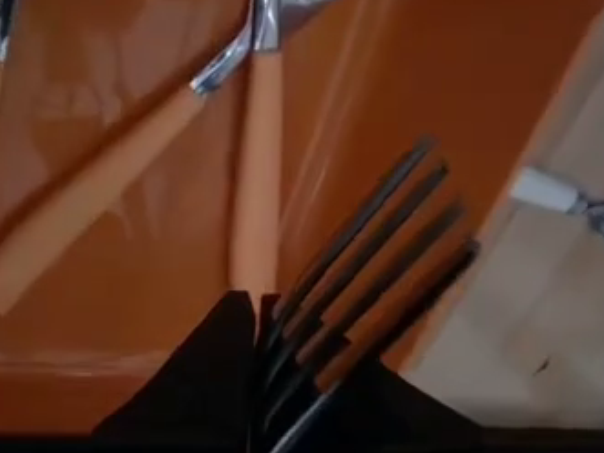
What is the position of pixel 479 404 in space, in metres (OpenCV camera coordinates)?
(0.105, 0.108, 0.377)

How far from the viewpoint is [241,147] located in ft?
0.699

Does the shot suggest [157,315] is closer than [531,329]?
Yes

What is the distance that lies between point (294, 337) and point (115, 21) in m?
0.135

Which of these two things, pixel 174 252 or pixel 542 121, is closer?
pixel 542 121

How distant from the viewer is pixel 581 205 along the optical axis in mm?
307

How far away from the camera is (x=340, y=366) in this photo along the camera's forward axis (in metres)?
0.076

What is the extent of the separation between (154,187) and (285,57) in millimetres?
65

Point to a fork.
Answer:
(378, 287)

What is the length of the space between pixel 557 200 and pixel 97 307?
0.701ft

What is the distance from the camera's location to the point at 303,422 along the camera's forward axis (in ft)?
0.257

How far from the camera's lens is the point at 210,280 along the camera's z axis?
240mm

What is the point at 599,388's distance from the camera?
41.4 centimetres

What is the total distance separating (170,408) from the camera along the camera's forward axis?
0.063 m

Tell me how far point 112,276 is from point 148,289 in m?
0.016

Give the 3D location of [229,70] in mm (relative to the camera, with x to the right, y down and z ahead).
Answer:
(-25, -52, 197)

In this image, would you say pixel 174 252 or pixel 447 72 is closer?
pixel 447 72

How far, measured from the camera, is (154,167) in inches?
8.06
